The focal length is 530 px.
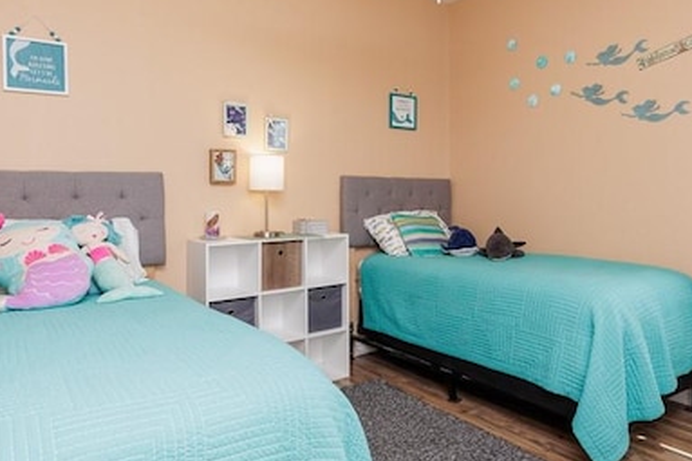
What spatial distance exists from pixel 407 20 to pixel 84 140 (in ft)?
8.08

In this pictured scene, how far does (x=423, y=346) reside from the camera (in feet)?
9.94

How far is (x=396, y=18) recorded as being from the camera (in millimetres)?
3904

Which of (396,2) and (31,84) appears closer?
(31,84)

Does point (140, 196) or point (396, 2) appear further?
point (396, 2)

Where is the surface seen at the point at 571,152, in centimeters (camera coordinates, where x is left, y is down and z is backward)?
(-149, -51, -331)

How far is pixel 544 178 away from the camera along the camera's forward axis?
11.5ft

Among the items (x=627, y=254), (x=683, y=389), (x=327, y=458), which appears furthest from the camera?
(x=627, y=254)

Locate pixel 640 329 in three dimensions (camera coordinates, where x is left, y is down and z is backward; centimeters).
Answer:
(-124, 42, -214)

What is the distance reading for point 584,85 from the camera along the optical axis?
320cm

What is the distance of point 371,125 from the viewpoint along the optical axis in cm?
382

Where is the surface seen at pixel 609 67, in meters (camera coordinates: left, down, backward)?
(-1.63, -1.00, -3.05)

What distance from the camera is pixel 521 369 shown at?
2.42 metres

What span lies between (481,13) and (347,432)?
140 inches

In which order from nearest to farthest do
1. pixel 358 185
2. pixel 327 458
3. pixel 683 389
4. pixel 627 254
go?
pixel 327 458 → pixel 683 389 → pixel 627 254 → pixel 358 185

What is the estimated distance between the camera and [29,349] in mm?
1506

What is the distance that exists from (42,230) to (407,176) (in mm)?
2505

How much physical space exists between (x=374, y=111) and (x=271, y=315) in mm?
1629

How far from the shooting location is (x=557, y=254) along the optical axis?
3.44 m

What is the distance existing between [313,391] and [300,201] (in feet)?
7.69

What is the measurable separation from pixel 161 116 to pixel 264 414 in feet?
7.39

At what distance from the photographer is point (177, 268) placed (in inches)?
121

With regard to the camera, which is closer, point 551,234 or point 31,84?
point 31,84
